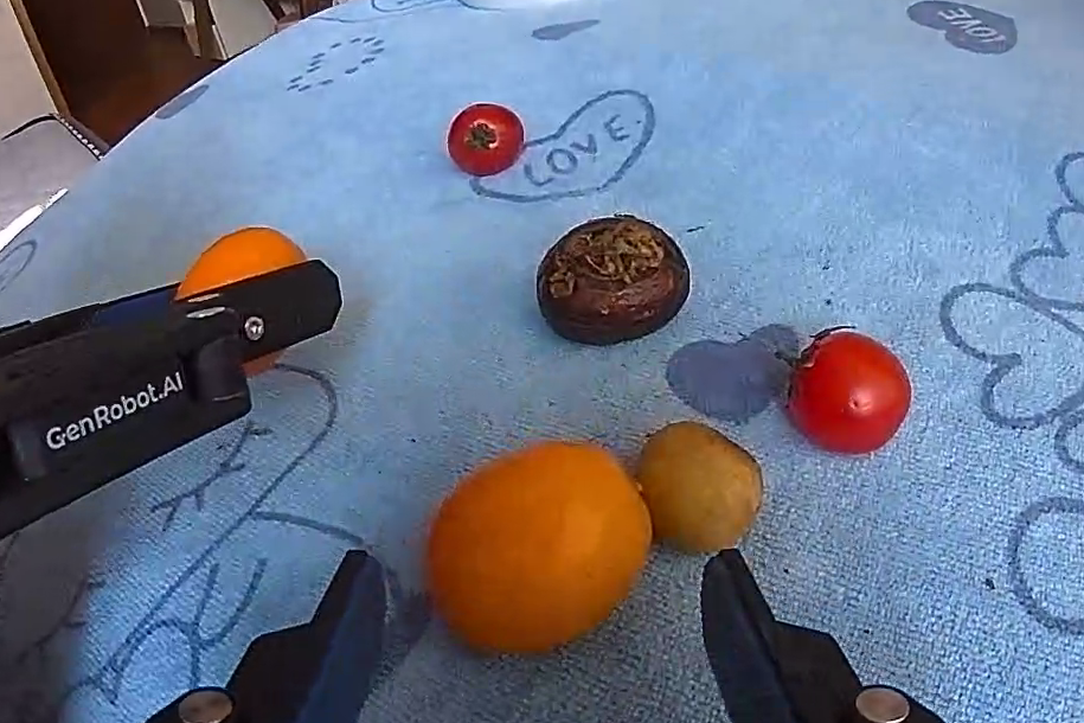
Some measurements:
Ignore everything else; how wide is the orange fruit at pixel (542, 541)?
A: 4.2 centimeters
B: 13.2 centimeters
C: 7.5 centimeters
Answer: A
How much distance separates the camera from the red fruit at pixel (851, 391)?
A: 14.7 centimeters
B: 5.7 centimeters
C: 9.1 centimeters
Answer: A
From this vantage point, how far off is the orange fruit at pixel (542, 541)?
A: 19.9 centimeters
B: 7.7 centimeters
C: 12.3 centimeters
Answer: C
